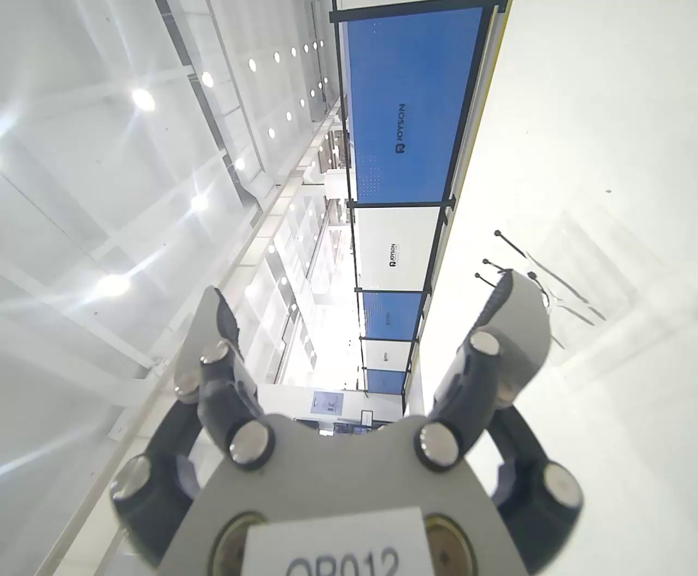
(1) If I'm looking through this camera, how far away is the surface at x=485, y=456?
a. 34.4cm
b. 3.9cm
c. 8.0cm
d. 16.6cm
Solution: a.
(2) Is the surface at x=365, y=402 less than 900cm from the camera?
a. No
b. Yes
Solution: b.
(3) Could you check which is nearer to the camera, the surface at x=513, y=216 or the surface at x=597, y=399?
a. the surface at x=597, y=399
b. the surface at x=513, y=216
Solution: a.
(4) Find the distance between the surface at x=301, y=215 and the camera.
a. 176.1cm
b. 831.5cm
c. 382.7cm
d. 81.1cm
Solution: b.
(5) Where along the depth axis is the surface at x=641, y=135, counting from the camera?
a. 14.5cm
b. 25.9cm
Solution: a.
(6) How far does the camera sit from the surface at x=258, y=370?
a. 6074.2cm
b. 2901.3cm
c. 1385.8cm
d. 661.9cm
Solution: d.
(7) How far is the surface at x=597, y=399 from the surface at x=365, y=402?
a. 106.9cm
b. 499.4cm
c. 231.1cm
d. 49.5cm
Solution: b.
